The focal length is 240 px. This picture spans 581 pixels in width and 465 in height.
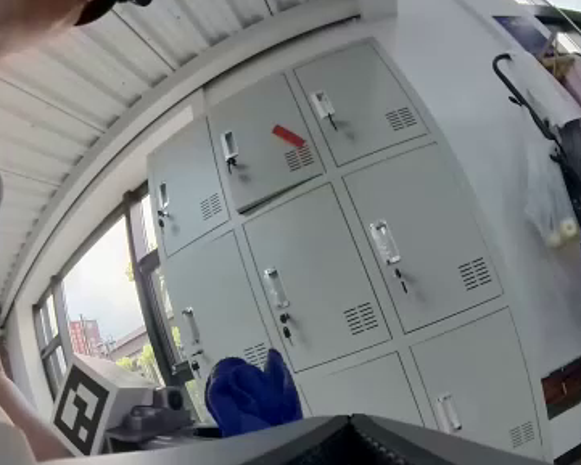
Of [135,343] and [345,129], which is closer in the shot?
[345,129]

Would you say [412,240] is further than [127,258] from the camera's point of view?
No

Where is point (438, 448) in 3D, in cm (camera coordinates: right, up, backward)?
(4.5, -6.8, -4.8)

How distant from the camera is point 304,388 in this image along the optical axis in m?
0.529

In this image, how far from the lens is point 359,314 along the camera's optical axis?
20.61 inches

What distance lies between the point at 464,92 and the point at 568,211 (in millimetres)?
744

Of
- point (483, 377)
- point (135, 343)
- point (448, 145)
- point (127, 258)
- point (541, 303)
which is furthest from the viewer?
point (127, 258)

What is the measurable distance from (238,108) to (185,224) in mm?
409

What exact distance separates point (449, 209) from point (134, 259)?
179.5 centimetres

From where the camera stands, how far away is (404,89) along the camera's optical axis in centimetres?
62.9

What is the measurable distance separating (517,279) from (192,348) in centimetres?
120.4

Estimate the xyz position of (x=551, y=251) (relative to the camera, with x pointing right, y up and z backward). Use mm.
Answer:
(1041, -4, -647)

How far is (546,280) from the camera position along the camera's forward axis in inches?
24.69

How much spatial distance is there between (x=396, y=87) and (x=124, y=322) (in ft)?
6.271

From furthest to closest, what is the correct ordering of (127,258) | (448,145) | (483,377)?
(127,258) → (448,145) → (483,377)

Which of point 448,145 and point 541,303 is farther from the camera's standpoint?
point 541,303

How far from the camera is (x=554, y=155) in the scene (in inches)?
20.97

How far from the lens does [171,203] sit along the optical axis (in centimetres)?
82.4

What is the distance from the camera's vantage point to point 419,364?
44.1 centimetres

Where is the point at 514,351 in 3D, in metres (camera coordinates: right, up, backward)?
(0.509, -0.249, -0.358)

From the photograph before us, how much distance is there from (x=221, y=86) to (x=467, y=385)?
206.5 centimetres

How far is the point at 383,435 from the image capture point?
0.207 ft

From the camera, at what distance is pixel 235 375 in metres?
0.152
